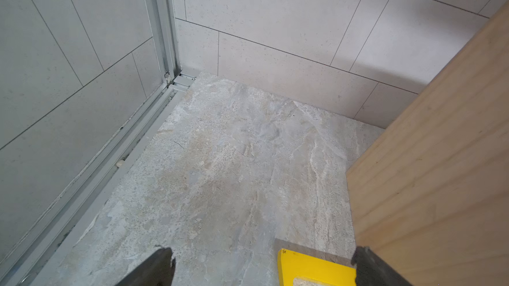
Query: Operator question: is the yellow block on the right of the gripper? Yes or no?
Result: Yes.
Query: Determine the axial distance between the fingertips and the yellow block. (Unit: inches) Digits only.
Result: 2.6
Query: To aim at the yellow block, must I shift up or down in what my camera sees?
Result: down
